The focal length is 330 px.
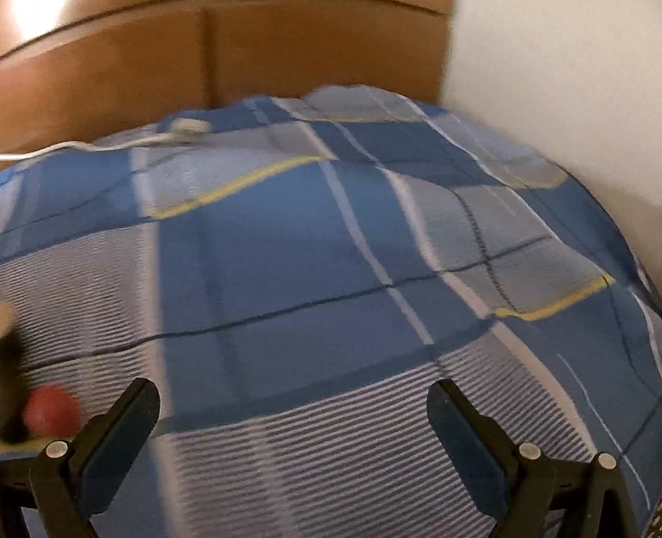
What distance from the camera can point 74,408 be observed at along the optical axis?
3.71 inches

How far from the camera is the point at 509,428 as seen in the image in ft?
0.379

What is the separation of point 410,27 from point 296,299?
47.0cm

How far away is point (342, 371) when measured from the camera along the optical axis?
0.139 m

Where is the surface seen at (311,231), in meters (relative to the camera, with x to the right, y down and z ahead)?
(-0.012, -0.023, 0.199)

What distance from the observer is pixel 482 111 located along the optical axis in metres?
0.436

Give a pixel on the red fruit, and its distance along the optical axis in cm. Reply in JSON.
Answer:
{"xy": [50, 412], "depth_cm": 8.3}

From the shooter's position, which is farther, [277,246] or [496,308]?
[277,246]

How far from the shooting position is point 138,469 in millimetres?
92

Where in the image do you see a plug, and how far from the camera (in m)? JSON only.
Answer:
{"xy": [188, 126], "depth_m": 0.263}

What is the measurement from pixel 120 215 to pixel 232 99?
0.834 feet

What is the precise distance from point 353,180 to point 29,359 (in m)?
0.224

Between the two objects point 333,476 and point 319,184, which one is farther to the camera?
point 319,184

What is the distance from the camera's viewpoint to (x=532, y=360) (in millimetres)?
129

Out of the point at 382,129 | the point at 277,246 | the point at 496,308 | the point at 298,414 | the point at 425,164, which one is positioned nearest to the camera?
the point at 298,414

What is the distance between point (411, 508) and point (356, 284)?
4.55 inches

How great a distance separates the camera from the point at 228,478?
0.098m

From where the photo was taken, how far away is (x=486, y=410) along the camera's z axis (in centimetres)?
12.7

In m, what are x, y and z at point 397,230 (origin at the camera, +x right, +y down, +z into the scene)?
(0.042, -0.024, 0.201)
